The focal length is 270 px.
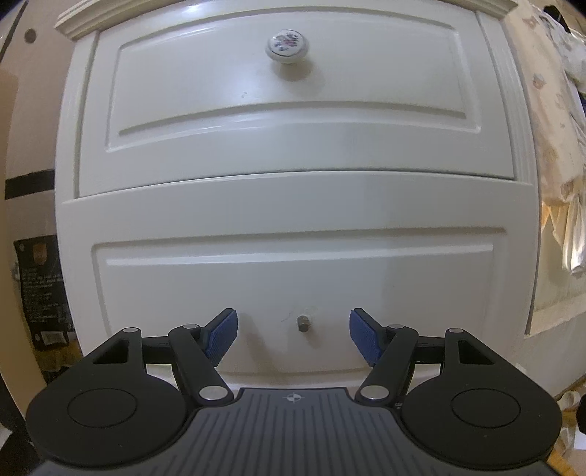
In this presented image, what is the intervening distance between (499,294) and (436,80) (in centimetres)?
21.7

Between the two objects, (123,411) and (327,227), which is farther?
(327,227)

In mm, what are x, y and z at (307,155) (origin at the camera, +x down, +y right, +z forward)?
(-72, 11, 204)

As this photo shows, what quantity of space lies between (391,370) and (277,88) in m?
0.213

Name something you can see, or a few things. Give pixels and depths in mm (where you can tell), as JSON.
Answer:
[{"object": "white nightstand", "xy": [527, 256], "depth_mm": 159}, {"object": "round white floral knob", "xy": [288, 46], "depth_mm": 176}, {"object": "small metal stud", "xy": [303, 323]}]

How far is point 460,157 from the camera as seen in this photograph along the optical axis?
20.1cm

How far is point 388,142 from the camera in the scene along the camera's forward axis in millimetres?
202

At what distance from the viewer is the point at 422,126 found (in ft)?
0.654

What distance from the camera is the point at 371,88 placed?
0.644ft

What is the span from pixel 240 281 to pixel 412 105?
20.9 cm

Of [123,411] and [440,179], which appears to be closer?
[123,411]

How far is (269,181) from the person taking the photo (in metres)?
0.203

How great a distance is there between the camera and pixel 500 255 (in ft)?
0.680

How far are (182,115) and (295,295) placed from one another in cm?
17.9

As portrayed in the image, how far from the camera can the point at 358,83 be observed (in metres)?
0.196

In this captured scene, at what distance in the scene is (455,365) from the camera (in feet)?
0.219

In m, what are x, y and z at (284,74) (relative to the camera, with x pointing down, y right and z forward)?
(-0.144, -0.007, 0.195)
